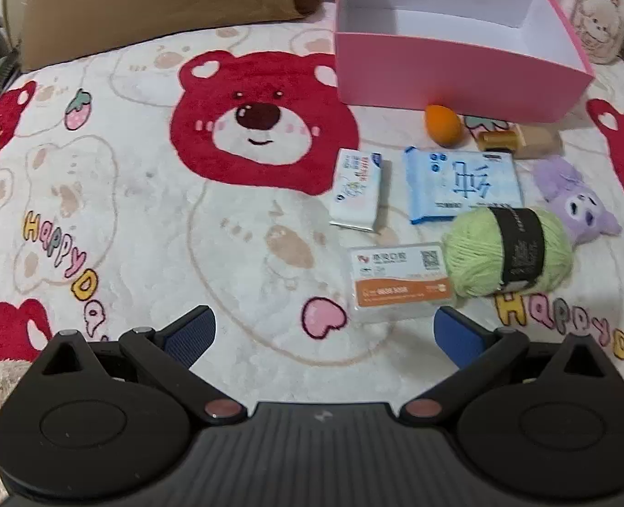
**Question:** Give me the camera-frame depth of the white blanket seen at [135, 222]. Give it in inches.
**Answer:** Approx. 13.3in

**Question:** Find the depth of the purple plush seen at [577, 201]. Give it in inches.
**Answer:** Approx. 10.7in

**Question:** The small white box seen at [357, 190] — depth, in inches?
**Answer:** Approx. 12.4in

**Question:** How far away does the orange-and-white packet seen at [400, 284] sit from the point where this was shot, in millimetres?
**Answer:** Approx. 267mm

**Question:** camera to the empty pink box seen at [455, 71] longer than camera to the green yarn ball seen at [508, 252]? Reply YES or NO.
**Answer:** YES

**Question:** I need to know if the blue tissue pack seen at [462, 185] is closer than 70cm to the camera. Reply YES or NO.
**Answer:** YES

